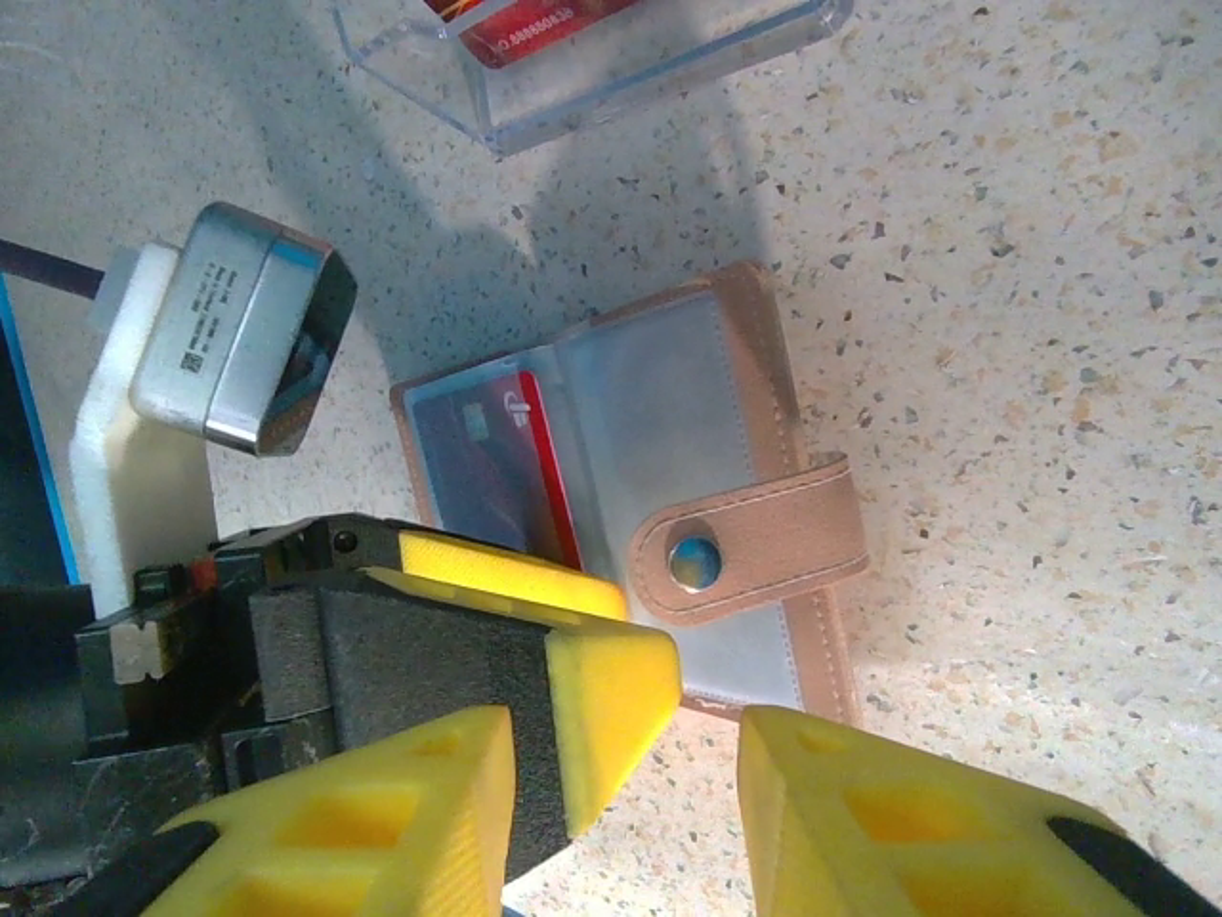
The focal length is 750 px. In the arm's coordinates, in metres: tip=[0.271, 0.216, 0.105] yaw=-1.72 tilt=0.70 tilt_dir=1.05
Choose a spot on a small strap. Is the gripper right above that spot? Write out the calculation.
Small strap: at (755, 554)
Spot straight below the gripper: (858, 570)
Offset right in the picture ≈ -0.018 m
Offset up in the picture ≈ 0.002 m
Picture right, in the arm's axes = (cos(yaw), sin(yaw)) = (cos(-1.72), sin(-1.72)) = (-0.149, -0.989)
Picture up, in the arm's axes = (-sin(yaw), cos(yaw)) = (0.989, -0.149)
Move = offset right × picture right + offset up × picture up = -0.018 × (-0.149, -0.989) + 0.002 × (0.989, -0.149) = (0.005, 0.018) m
Target = tip + move = (0.271, 0.216) + (0.005, 0.018) = (0.276, 0.234) m
Length of the move = √(0.005² + 0.018²) = 0.019 m
Lined up (within 0.02 m)? 0.019 < 0.02, so yes
